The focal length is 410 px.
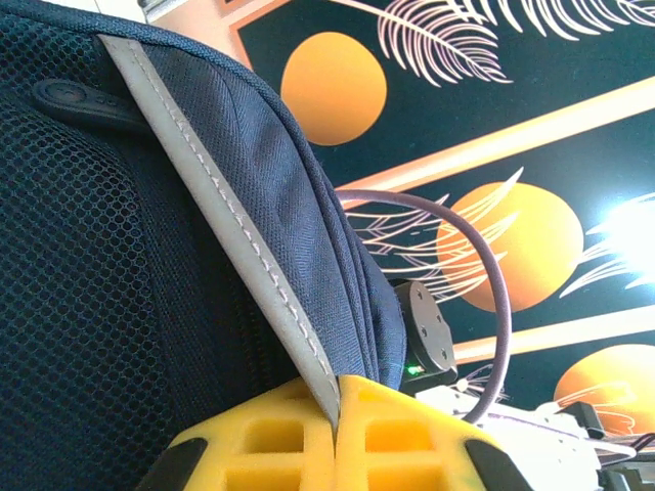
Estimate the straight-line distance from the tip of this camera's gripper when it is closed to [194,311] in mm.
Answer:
41

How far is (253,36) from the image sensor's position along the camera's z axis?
2.223 ft

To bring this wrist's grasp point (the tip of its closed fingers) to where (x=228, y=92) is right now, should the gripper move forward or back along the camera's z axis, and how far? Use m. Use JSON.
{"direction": "forward", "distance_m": 0.018}

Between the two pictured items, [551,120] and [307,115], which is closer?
[551,120]

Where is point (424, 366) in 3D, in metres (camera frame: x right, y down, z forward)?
(0.055, 0.067, 0.227)

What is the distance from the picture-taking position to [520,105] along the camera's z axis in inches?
24.03

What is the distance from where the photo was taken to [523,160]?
0.633 meters

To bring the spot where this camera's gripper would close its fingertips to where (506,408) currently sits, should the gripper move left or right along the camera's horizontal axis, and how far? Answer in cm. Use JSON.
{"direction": "right", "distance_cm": 15.5}

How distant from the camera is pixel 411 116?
0.656 m

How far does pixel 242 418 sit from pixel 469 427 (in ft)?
0.127

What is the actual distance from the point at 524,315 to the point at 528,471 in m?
0.439

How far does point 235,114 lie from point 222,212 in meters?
0.036

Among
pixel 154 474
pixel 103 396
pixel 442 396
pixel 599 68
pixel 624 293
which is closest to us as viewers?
pixel 154 474

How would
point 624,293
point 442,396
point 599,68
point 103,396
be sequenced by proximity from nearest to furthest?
point 103,396, point 442,396, point 599,68, point 624,293

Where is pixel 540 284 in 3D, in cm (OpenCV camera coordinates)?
(36.7, 6.3, 68.6)

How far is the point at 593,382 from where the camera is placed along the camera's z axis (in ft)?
2.352

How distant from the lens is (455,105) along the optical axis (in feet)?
2.079

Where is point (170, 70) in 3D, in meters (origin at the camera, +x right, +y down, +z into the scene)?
(-0.041, -0.047, 0.107)

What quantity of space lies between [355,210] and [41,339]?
656mm

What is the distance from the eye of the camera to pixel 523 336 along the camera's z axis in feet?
2.374

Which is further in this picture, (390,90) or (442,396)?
(390,90)

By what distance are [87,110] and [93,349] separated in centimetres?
6.1

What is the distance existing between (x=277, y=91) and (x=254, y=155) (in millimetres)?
643

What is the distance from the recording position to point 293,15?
652 millimetres

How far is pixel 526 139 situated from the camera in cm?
62.3

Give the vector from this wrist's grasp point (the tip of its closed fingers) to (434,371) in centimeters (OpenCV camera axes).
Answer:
(6.1, 3.7, 13.7)
